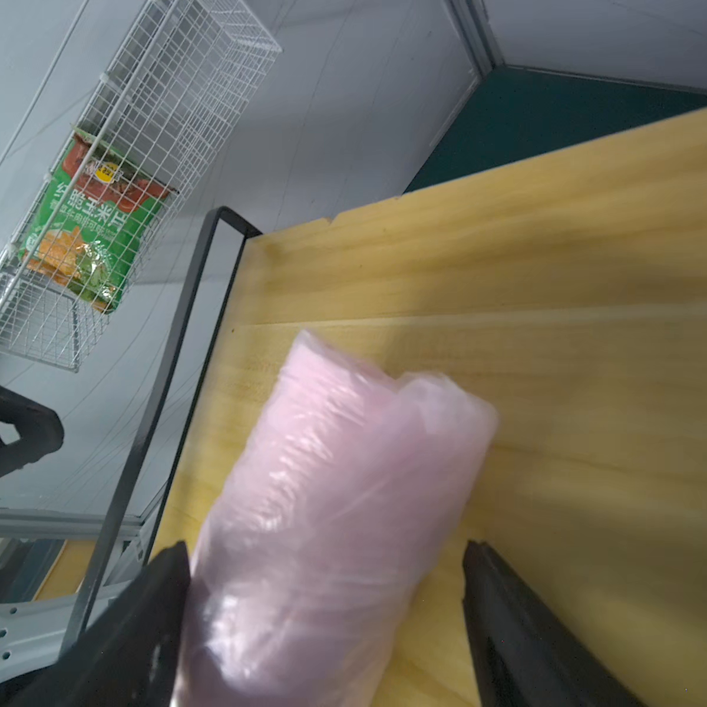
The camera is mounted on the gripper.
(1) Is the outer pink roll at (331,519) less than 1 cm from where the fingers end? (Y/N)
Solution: N
